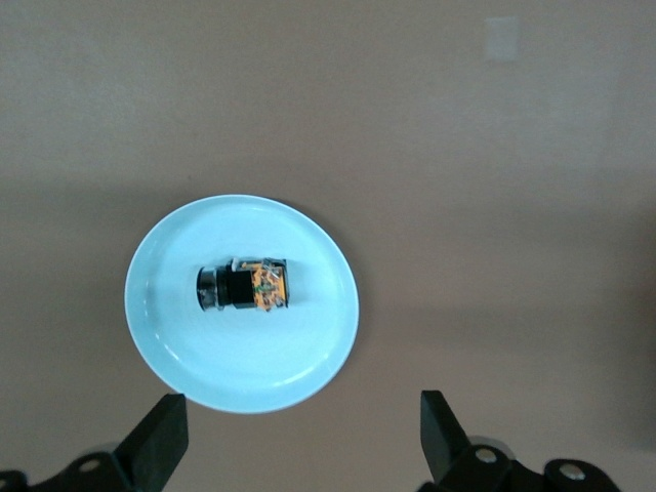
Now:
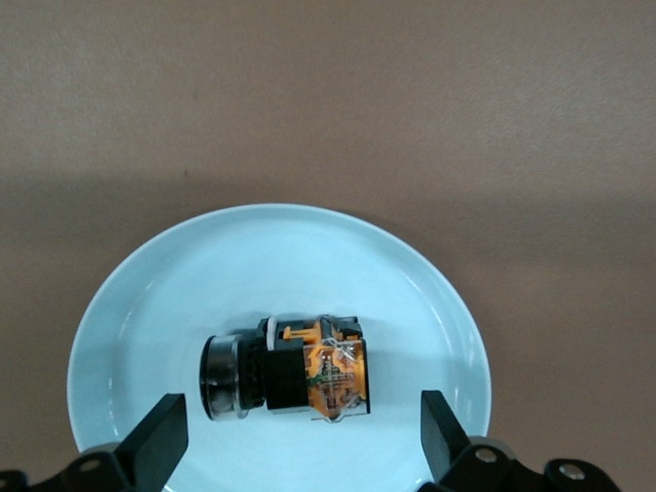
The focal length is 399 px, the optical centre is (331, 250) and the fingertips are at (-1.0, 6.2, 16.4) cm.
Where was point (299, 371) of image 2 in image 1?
[248, 283]
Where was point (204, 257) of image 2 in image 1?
[198, 224]
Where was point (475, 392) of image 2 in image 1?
[348, 299]
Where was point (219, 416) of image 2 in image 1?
[208, 309]
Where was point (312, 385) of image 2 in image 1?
[256, 291]
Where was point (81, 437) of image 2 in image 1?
[131, 319]
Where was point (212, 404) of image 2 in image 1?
[203, 301]
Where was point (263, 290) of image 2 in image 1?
[233, 243]
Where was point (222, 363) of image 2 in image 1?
[208, 280]
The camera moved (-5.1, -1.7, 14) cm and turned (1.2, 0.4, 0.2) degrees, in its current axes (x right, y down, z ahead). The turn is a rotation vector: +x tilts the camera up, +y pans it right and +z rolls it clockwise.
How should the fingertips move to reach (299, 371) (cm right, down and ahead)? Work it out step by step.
Same point in image 1: (248, 283)
Lens distortion: small
Corrected for the turn = (248, 283) rotated by (-1.2, -0.4, -0.2) degrees = (245, 292)
Disparity in y = 292 - 371 = -79 px
Pixels from centre = 292 - 250 = 42 px
Depth = (focal length · move down - pixels from centre · move ahead) / disparity = (399 · (-1.7) - 42 · 14) / (-79) = (-678.3 - 588) / (-79) = -1266.3 / (-79) = 16.0 cm
Right of the camera = (x - centre x) · depth / focal length = (299 - 331) · 16.0 / 399 = -1.3 cm
Down from the camera = (y - centre y) · depth / focal length = (371 - 250) · 16.0 / 399 = 4.9 cm
Offset = (right, down, depth) - fingertips = (-1.3, 4.9, 16.0) - (-1.0, 6.2, 16.4) = (-0.3, -1.3, -0.4) cm
Between the fingers? maybe
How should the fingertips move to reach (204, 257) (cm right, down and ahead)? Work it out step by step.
Same point in image 1: (198, 224)
Lens distortion: small
Corrected for the turn = (198, 224) rotated by (-1.2, -0.4, -0.2) degrees = (195, 233)
Disparity in y = 233 - 257 = -24 px
Pixels from centre = 233 - 250 = -17 px
Depth = (focal length · move down - pixels from centre · move ahead) / disparity = (399 · (-1.7) - (-17) · 14) / (-24) = (-678.3 - (-238)) / (-24) = -440.3 / (-24) = 18.3 cm
Right of the camera = (x - centre x) · depth / focal length = (204 - 331) · 18.3 / 399 = -5.8 cm
Down from the camera = (y - centre y) · depth / focal length = (257 - 250) · 18.3 / 399 = 0.3 cm
Offset = (right, down, depth) - fingertips = (-5.8, 0.3, 18.3) - (-1.0, 6.2, 16.4) = (-4.8, -5.9, 1.9) cm
Between the fingers? no
